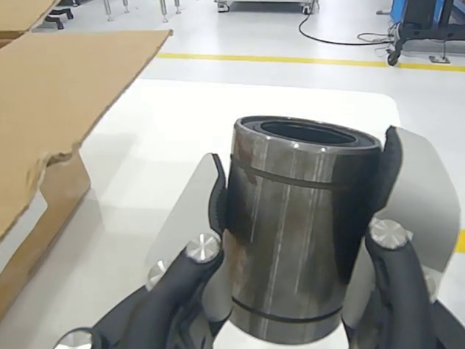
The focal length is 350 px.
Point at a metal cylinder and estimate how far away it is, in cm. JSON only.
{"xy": [299, 208], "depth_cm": 9.6}
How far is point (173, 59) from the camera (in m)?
2.488
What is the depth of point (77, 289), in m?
0.277
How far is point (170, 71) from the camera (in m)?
2.315
